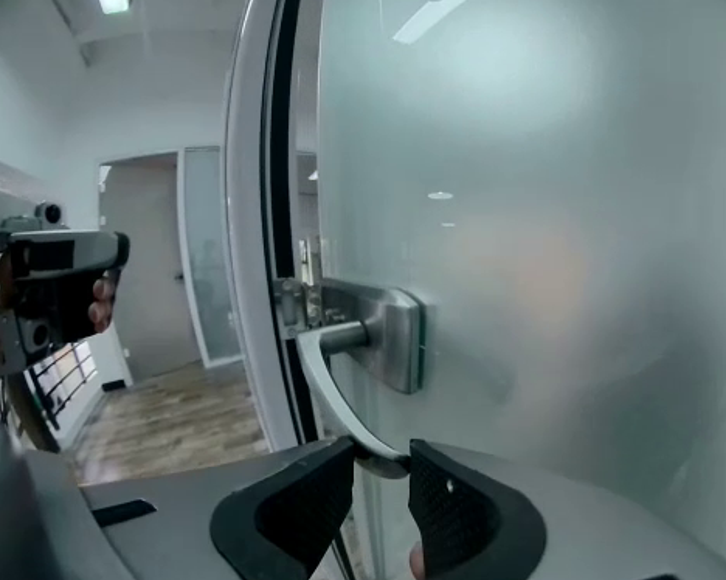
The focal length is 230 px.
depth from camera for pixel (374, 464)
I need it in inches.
4 in

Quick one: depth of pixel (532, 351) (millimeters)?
98 mm

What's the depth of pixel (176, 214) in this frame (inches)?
76 in

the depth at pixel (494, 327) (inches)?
5 in

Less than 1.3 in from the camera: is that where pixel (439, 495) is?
No

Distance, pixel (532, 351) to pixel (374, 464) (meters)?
0.10 m

